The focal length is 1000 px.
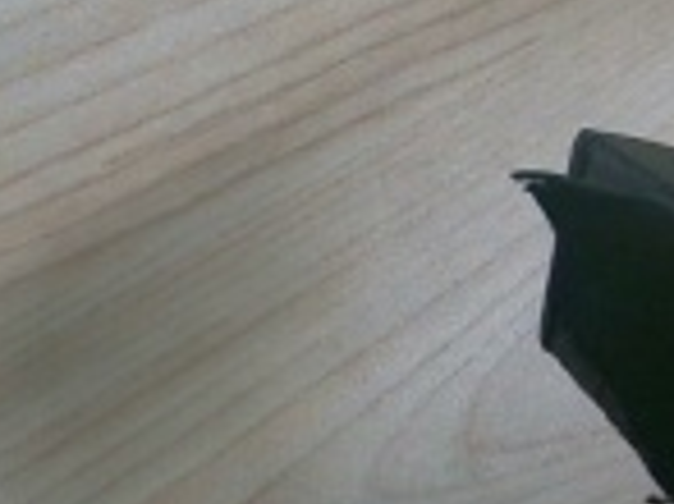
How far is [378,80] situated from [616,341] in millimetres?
58

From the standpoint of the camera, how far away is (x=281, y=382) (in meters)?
0.144

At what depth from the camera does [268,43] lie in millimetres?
143

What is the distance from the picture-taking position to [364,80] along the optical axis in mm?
146

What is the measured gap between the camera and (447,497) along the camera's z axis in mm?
150

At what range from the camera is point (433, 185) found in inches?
5.87

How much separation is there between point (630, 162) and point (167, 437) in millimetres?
73

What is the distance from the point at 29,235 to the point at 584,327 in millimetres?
73

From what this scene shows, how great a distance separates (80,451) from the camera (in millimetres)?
137

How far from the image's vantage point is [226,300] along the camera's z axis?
142 mm

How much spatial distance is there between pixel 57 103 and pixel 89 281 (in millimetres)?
26

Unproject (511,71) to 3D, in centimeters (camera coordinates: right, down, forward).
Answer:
(2.4, -2.6, 15.2)

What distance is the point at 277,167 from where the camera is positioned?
0.143 meters

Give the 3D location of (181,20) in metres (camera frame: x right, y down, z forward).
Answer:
(-0.022, -0.033, 0.140)

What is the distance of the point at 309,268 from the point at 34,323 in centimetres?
4.0

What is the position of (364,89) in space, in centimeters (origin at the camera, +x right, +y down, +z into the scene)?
(0.3, -2.3, 14.6)

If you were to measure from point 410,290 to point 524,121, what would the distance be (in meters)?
0.030

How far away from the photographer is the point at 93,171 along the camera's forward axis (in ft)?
0.450
